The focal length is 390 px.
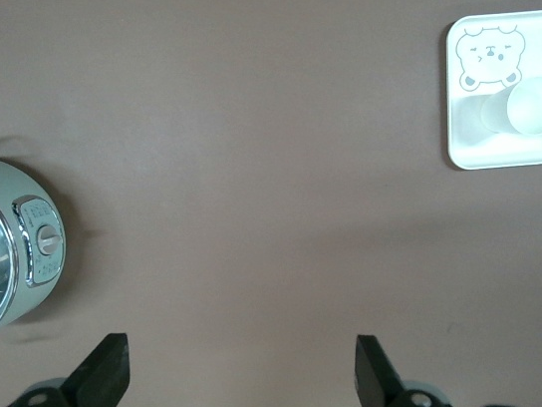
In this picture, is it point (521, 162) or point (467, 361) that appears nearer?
point (521, 162)

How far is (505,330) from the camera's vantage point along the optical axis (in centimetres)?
62.8

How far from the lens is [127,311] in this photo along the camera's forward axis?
2.005 ft

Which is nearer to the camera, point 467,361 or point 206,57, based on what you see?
point 206,57

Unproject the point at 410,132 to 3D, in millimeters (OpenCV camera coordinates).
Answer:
(212, -108, 588)

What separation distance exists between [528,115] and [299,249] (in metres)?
0.36

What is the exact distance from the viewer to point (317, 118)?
0.58m

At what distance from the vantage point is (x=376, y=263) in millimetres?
610

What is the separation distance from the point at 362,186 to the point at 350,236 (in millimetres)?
81

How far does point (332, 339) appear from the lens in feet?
2.04

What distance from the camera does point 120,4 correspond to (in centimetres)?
55.7

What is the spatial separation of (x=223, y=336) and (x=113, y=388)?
50.8 centimetres

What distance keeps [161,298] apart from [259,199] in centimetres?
22.3

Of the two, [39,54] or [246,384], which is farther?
[246,384]

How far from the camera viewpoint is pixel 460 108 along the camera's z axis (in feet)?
1.92

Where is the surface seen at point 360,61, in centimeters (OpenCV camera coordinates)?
(13.2, -21.0, 57.5)

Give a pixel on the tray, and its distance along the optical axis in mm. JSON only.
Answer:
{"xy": [461, 146], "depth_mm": 590}

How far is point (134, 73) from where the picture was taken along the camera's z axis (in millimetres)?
569
